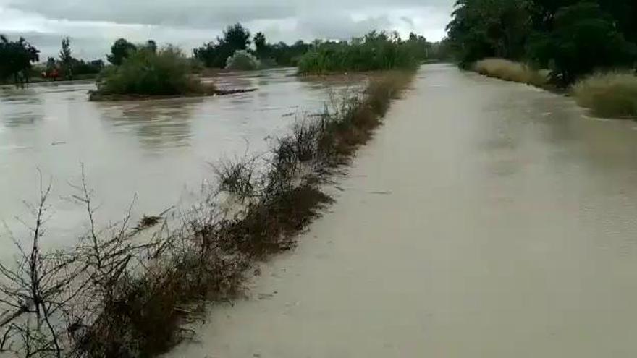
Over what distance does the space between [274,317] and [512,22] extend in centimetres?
5396

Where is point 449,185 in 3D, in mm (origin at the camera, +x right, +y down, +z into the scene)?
(1949, 97, 11078)

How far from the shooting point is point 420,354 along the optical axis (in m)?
5.00

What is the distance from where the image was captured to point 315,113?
23734mm

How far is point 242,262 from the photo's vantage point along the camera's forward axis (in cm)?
676

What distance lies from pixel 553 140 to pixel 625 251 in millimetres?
9393

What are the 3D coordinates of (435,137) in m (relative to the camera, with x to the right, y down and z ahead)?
(2.74, -0.98, 17.50)

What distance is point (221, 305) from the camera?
19.3ft

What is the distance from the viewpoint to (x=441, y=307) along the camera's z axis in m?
5.82

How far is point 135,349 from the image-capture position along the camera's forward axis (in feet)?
15.3

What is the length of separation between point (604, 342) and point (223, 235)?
11.7 feet

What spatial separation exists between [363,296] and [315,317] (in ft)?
1.77

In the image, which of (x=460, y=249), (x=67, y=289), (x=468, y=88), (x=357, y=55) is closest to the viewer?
(x=67, y=289)

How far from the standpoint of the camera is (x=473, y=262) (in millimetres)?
6977

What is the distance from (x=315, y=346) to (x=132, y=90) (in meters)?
35.7

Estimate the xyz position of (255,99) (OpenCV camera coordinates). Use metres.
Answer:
(-2.86, -3.59, 33.69)

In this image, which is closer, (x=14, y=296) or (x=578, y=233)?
(x=14, y=296)

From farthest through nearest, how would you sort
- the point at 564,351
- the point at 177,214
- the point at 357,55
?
the point at 357,55 > the point at 177,214 > the point at 564,351

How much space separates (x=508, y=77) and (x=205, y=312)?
4150 cm

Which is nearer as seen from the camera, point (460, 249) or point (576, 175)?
point (460, 249)

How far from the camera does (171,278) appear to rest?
5.46 m

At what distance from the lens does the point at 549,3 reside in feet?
110

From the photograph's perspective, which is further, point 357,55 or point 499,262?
point 357,55
